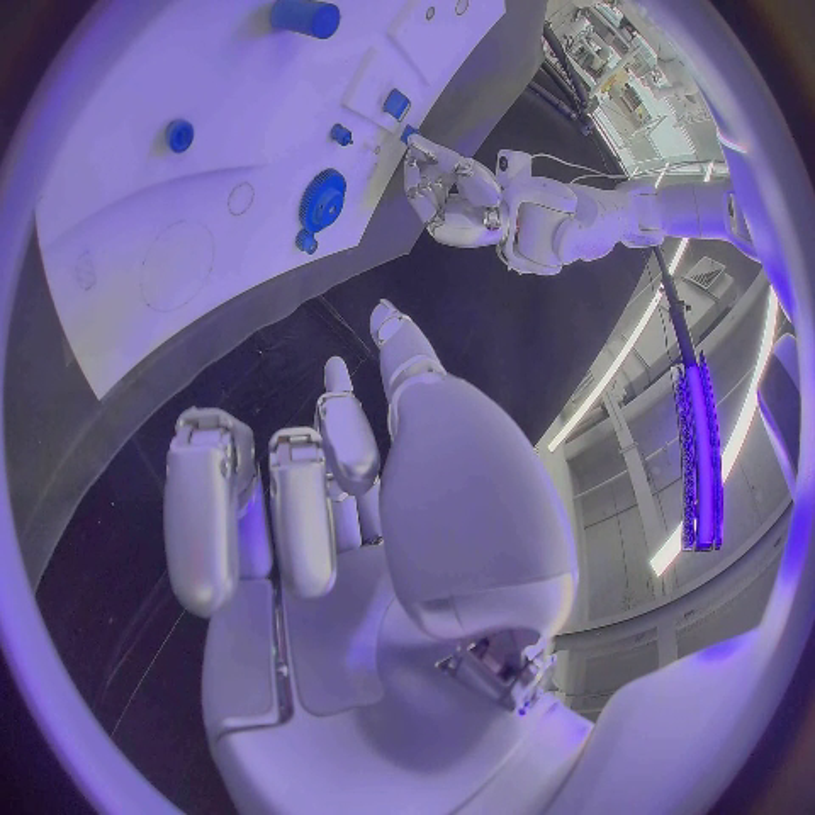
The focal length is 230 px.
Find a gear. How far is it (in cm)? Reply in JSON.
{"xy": [323, 196], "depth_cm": 18.5}
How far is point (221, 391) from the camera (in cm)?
56.9
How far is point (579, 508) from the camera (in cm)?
218.8
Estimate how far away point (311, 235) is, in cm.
21.9
